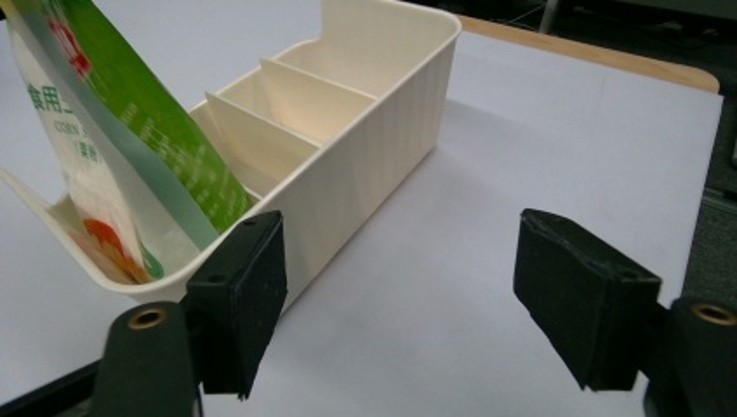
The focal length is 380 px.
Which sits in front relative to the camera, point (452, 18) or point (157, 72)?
point (452, 18)
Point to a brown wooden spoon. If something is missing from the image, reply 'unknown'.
unknown
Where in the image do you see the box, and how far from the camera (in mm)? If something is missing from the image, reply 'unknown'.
(383, 113), 195mm
